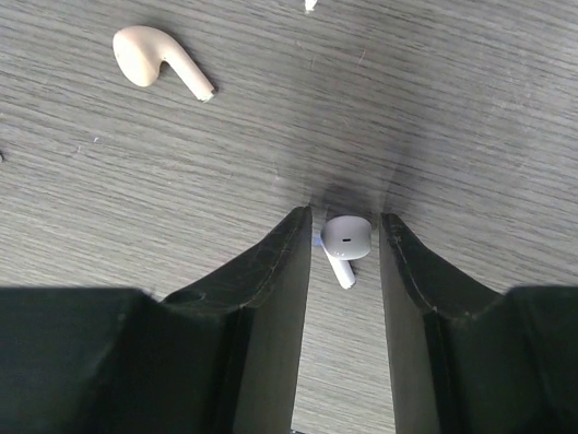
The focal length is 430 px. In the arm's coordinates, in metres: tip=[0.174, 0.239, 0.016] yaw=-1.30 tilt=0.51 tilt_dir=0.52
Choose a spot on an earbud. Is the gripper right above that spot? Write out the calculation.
Earbud: at (345, 234)
Where the gripper would land: (343, 224)
Gap right in the picture ≈ 0.002 m
Gap up in the picture ≈ -0.001 m
Picture right, in the arm's axes = (cos(yaw), sin(yaw)) = (cos(-1.30), sin(-1.30)) = (0.267, -0.964)
Picture up, in the arm's axes = (-sin(yaw), cos(yaw)) = (0.964, 0.267)
Move = gap right · picture right + gap up · picture up = 0.002 · (0.267, -0.964) + (-0.001) · (0.964, 0.267) = (0.000, -0.002) m
Goal = tip + move = (0.174, 0.239) + (0.000, -0.002) = (0.174, 0.237) m
Length of the move = √(0.000² + (-0.002)²) = 0.002 m
Lined up (within 0.02 m)? 0.002 < 0.02, so yes
